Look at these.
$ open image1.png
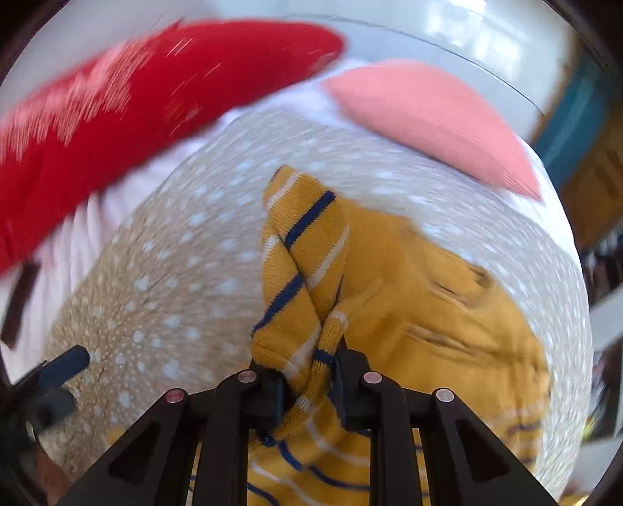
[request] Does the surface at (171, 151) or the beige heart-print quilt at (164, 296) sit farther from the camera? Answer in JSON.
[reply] {"result": "surface at (171, 151)"}
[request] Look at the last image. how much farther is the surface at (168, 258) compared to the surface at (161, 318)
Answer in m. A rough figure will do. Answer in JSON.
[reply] {"result_m": 0.03}
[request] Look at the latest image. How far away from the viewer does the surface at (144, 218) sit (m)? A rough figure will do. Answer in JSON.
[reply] {"result_m": 0.24}
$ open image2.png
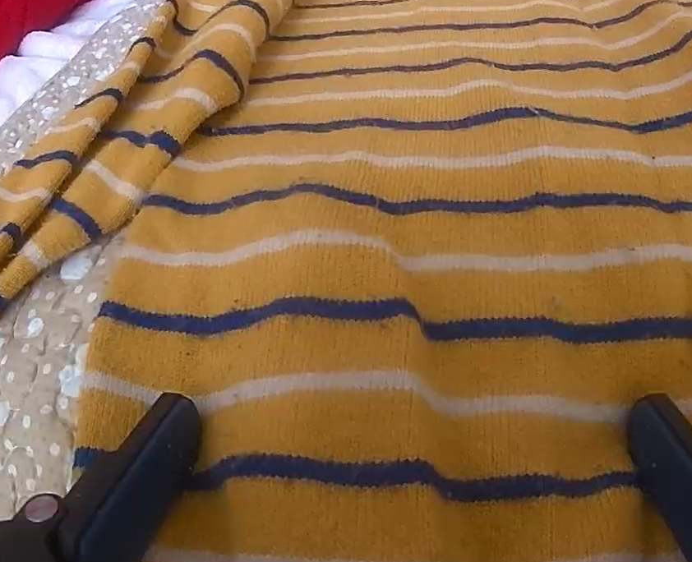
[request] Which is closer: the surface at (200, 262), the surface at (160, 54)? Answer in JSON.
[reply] {"result": "surface at (200, 262)"}
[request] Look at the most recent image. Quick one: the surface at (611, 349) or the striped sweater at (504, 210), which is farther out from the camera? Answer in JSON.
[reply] {"result": "striped sweater at (504, 210)"}
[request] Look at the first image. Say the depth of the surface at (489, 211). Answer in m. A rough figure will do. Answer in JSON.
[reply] {"result_m": 0.30}
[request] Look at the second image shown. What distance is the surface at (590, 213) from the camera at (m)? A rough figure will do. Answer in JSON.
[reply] {"result_m": 0.12}
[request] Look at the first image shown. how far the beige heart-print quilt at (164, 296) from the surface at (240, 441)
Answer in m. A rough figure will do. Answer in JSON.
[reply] {"result_m": 0.19}
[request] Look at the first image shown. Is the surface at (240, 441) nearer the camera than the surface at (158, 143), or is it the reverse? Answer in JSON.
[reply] {"result": "surface at (240, 441)"}
